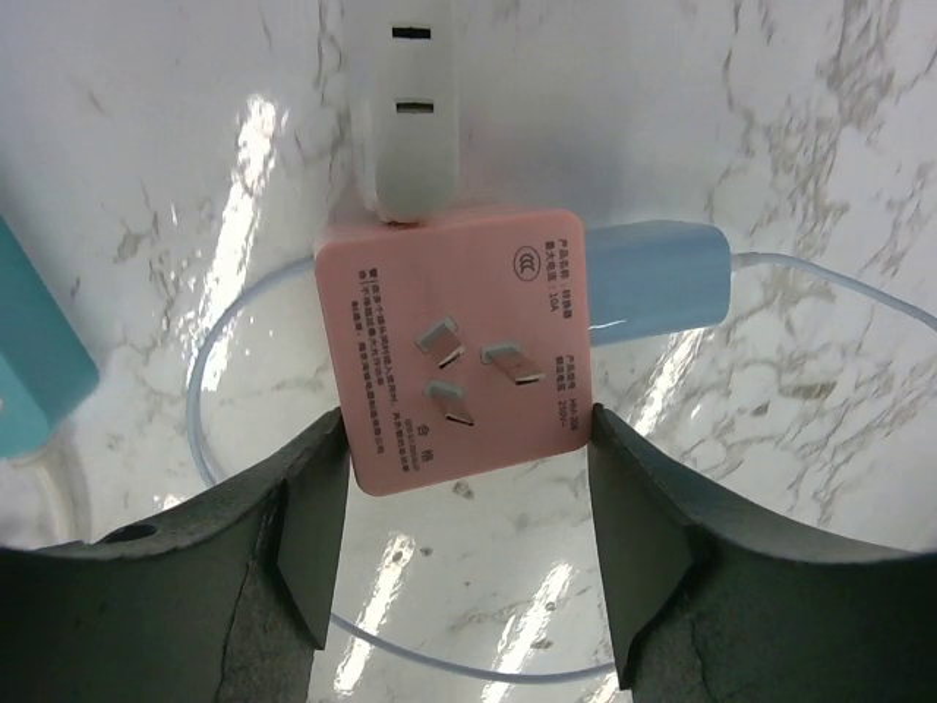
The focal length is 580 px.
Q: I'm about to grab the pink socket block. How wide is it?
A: Best guess: 56 mm.
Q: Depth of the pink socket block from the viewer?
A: The depth is 122 mm.
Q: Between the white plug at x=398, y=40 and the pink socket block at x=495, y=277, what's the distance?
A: Around 48 mm.
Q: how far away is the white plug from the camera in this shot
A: I'd estimate 103 mm.
